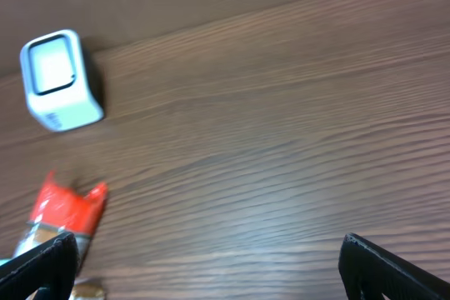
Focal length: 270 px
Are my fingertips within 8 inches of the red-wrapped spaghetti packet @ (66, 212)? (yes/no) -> no
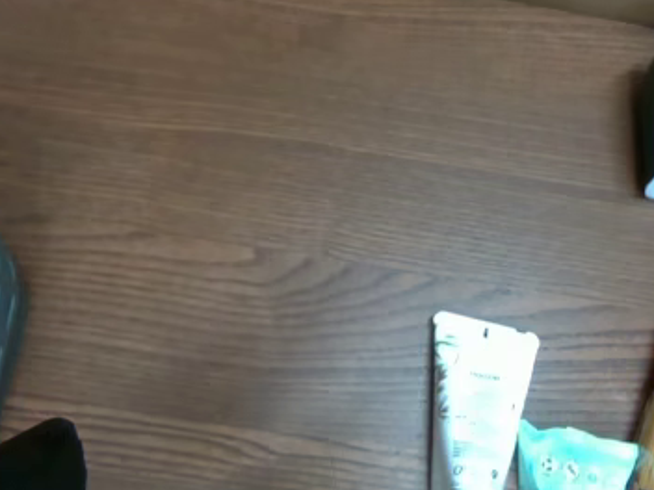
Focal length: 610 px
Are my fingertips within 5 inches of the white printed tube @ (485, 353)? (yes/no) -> no
